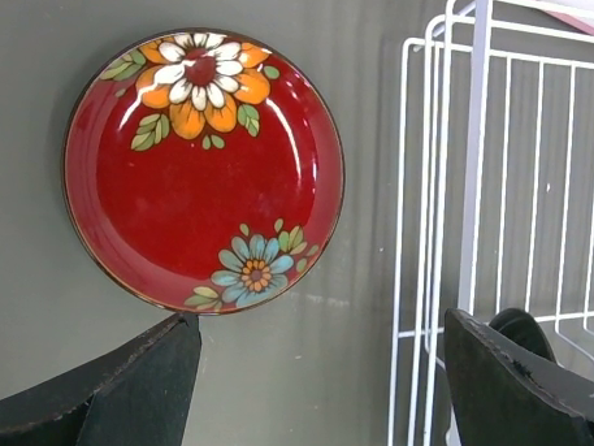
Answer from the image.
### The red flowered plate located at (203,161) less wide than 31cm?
Yep.

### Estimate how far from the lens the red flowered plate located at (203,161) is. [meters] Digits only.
0.293

